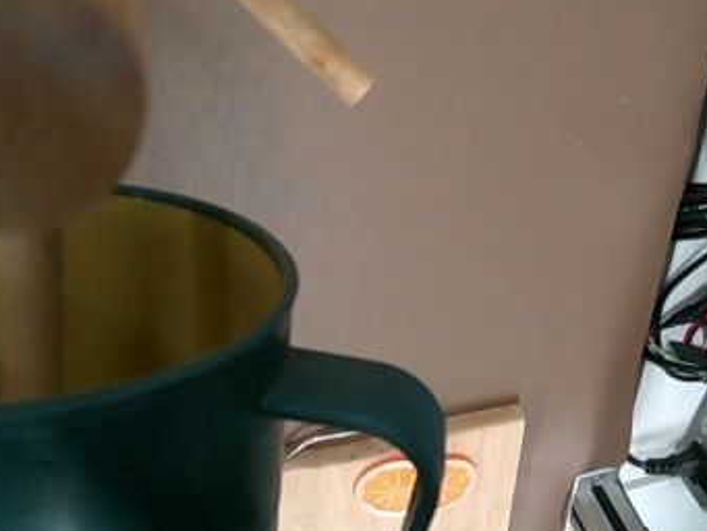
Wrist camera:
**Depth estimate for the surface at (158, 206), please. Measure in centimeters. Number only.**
15.5

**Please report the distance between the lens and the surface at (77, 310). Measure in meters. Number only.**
0.166

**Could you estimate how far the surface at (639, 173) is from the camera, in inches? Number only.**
18.1

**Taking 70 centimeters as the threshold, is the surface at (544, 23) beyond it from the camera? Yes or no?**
No.

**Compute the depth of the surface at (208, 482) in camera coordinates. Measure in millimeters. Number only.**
111

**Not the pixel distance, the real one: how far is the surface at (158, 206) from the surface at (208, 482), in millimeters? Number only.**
61

